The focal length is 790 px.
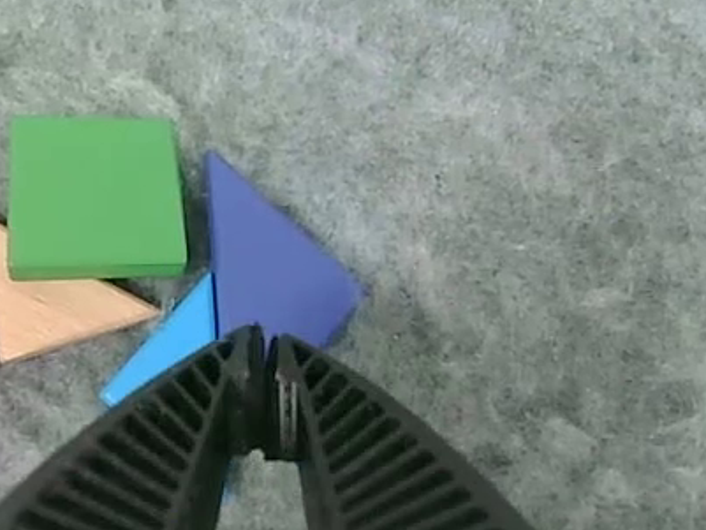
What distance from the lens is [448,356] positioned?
0.609 ft

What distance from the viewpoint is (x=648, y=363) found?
0.196m

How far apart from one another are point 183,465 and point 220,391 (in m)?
0.015

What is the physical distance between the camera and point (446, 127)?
198mm

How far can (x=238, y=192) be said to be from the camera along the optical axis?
0.176 m

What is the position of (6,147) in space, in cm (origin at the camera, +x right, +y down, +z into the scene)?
(-7.7, -2.6, 17.4)

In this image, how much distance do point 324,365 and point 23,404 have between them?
75 millimetres

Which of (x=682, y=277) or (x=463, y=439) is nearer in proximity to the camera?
(x=463, y=439)

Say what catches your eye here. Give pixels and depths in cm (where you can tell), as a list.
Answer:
- tan triangle (46, 307): 16.3 cm
- green square (94, 198): 16.4 cm
- dark blue triangle (270, 259): 17.4 cm
- light blue triangle (169, 349)

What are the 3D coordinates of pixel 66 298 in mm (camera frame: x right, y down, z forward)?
(-60, 7, 164)

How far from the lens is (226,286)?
0.171 meters

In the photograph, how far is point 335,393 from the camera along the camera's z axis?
0.402ft

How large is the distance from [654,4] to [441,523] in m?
0.180

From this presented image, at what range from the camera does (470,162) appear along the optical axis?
198 millimetres

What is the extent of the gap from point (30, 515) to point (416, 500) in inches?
1.73

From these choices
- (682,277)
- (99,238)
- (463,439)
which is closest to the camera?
(99,238)

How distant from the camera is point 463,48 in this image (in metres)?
0.204

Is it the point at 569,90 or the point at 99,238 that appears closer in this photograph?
the point at 99,238
